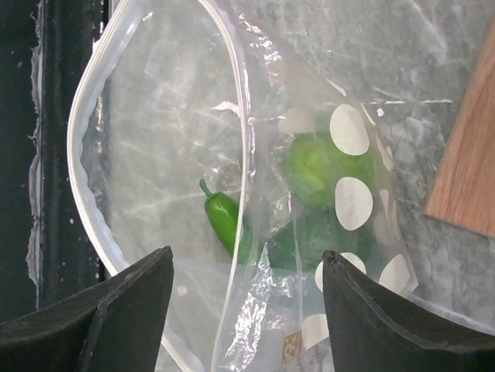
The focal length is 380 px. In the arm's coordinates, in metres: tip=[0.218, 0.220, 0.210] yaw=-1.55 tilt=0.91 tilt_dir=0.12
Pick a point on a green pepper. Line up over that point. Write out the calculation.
Green pepper: pixel (222, 208)
Going straight down, the gripper lands at: (251, 254)
Gap right in the picture ≈ -0.046 m
Gap up in the picture ≈ 0.025 m
Picture right, in the arm's axes = (cos(yaw), sin(yaw)) = (cos(-1.55), sin(-1.55)) = (0.021, -1.000)
Picture up, in the arm's axes = (-sin(yaw), cos(yaw)) = (1.000, 0.021)
Move = gap right · picture right + gap up · picture up = -0.046 · (0.021, -1.000) + 0.025 · (1.000, 0.021) = (0.024, 0.047) m
Goal = tip + move = (0.218, 0.220) + (0.024, 0.047) = (0.242, 0.267) m
Distance to move = √(0.024² + 0.047²) = 0.053 m
Lined up to begin with (within 0.02 m)? 0.053 ≥ 0.02, so no
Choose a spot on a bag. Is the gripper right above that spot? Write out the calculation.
Bag: pixel (229, 161)
Going straight down, the gripper lands at: (251, 254)
Gap right in the picture ≈ -0.048 m
Gap up in the picture ≈ 0.070 m
Picture right, in the arm's axes = (cos(yaw), sin(yaw)) = (cos(-1.55), sin(-1.55)) = (0.021, -1.000)
Picture up, in the arm's axes = (-sin(yaw), cos(yaw)) = (1.000, 0.021)
Move = gap right · picture right + gap up · picture up = -0.048 · (0.021, -1.000) + 0.070 · (1.000, 0.021) = (0.069, 0.049) m
Goal = tip + move = (0.218, 0.220) + (0.069, 0.049) = (0.287, 0.269) m
Distance to move = √(0.069² + 0.049²) = 0.085 m
Lined up (within 0.02 m)? 0.085 ≥ 0.02, so no
